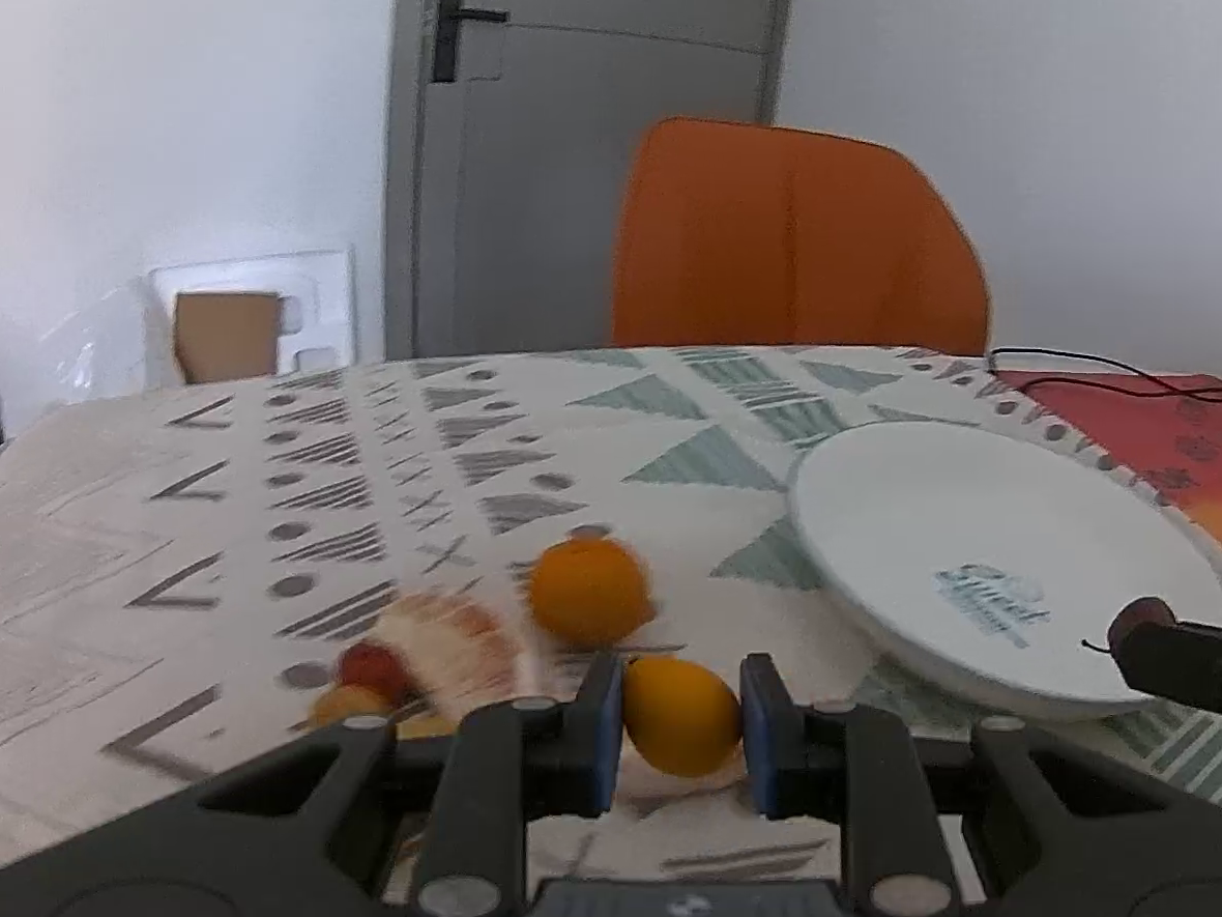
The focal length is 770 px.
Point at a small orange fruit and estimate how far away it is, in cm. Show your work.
Position in the image: (680, 715)
Edge pixels: (681, 659), (681, 777)
Apparent size = 777 − 659 = 118 px
Actual size ≈ 2.1 cm
Distance from the camera = focal length × actual size ÷ apparent size = 770 × 2.1 ÷ 118 = 13.7 cm
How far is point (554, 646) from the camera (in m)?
0.27
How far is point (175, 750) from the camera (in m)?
0.19
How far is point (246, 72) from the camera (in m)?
1.18
